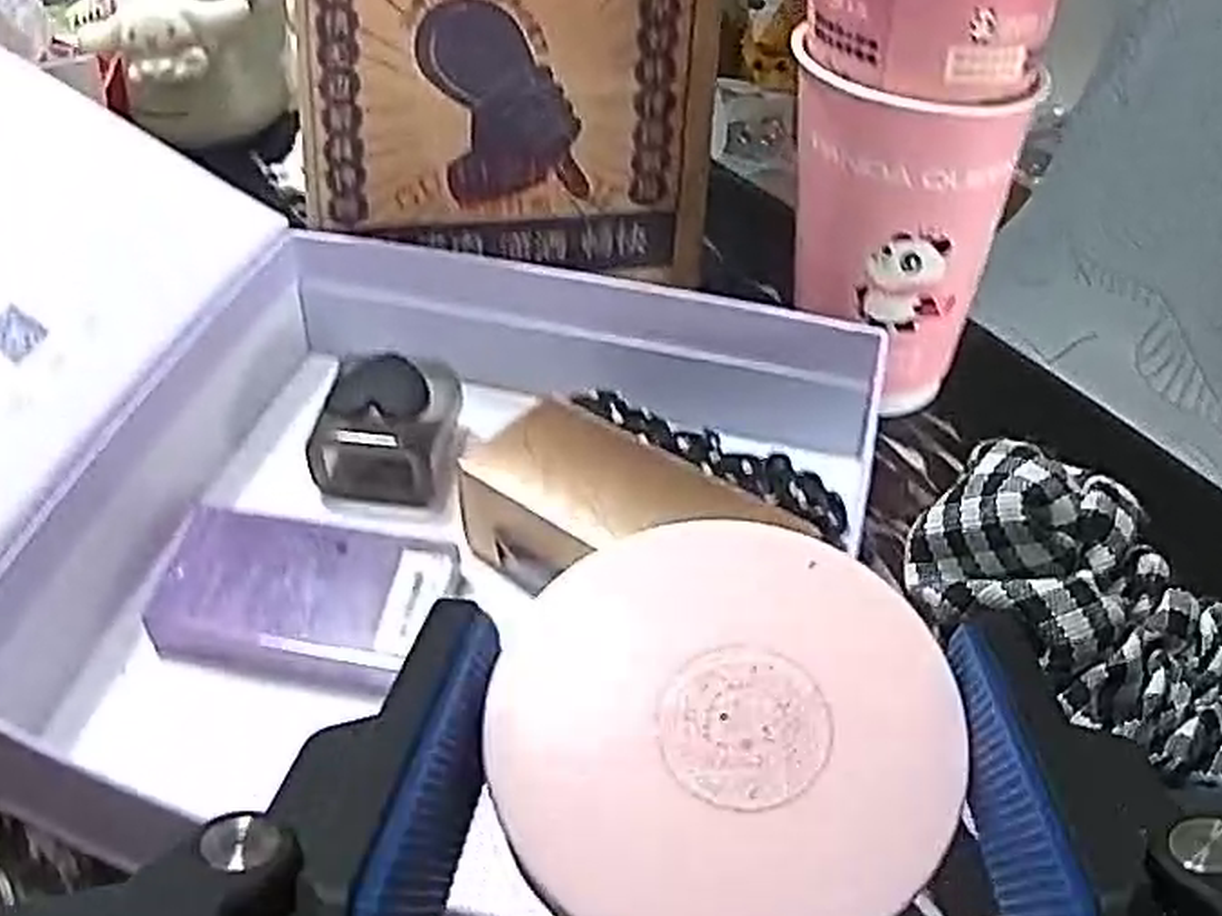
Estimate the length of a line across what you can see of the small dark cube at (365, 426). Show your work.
Physical size ~ 4.6 cm
Edge pixels: (316, 421), (455, 437)
Size in the image = sqrt((455 - 316)**2 + (437 - 421)**2) = 140 px
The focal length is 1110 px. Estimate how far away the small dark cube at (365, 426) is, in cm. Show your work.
Distance = focal length * physical size / size in the image = 1110 * 4.6 / 140 = 36.5 cm
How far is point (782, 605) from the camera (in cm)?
11.3
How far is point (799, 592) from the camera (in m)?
0.11
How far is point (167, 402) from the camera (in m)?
0.32
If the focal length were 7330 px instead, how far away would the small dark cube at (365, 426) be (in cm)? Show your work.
Distance = focal length * physical size / size in the image = 7330 * 4.6 / 140 = 240.8 cm
